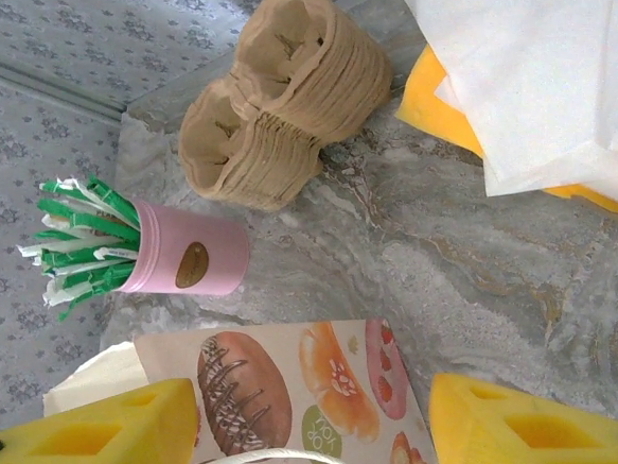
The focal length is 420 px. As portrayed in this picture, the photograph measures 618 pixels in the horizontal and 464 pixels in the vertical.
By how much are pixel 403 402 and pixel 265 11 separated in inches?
14.70

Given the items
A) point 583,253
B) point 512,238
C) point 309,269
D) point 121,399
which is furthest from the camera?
point 309,269

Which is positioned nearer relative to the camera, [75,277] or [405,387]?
[405,387]

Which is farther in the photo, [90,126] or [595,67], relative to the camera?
[90,126]

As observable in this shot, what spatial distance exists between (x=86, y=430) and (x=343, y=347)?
0.276 meters

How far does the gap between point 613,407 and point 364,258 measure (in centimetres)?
24.0

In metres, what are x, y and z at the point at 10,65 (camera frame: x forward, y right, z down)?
(0.689, -0.499, -0.278)

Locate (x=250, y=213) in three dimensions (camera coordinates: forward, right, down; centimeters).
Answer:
(55.4, -7.8, -2.4)

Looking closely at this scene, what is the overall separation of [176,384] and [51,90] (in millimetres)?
844

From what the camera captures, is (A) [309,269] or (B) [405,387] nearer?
(B) [405,387]

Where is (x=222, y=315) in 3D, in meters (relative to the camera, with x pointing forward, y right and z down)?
(0.559, -0.118, 0.114)

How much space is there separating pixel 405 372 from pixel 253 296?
0.719 feet

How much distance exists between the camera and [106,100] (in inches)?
31.93

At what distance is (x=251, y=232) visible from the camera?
0.548 meters

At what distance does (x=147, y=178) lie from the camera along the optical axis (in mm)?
720

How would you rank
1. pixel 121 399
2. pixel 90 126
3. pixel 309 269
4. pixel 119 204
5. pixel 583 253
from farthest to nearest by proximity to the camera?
pixel 90 126 > pixel 309 269 > pixel 119 204 > pixel 583 253 > pixel 121 399

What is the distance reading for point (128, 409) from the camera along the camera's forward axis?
0.244 feet

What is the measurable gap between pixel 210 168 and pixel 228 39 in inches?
11.58

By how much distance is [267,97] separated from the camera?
1.241ft

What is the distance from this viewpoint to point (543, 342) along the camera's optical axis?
33.0 centimetres

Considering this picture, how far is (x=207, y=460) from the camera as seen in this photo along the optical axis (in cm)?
19.3

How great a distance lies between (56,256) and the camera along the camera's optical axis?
1.336 ft

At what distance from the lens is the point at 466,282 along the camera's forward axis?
0.373 meters
